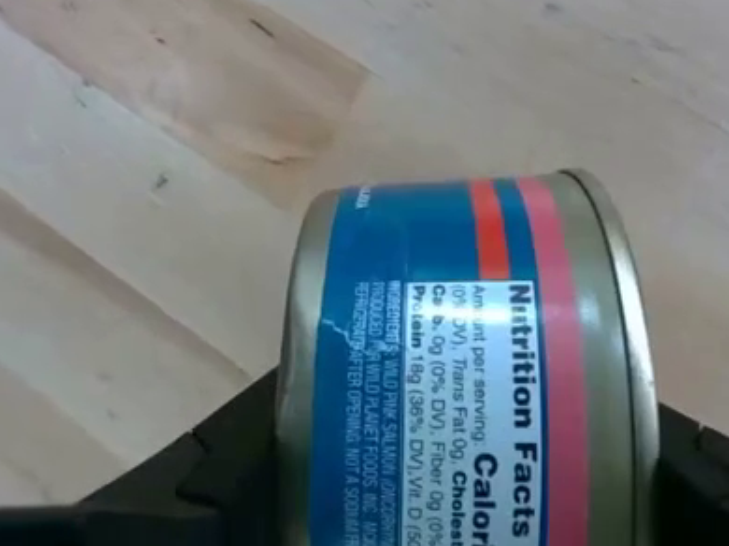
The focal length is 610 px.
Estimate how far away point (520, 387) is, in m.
0.070
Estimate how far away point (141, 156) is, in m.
0.173
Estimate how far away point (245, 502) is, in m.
0.065
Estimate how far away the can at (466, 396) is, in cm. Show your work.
Physical size ≈ 4.4 cm
Edge pixels: (279, 396), (653, 396)
Size in the image = 653 - 279 = 374 px
Depth = focal length · physical size / size in the image = 610 · 4.4 / 374 = 7.2 cm
